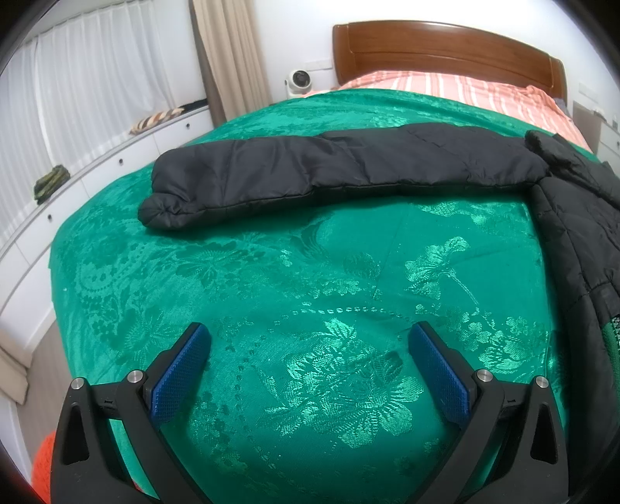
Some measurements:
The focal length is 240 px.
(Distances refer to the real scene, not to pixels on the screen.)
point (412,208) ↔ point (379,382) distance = 142 millimeters
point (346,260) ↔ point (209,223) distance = 128 millimeters
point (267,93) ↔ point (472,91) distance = 1947 millimeters
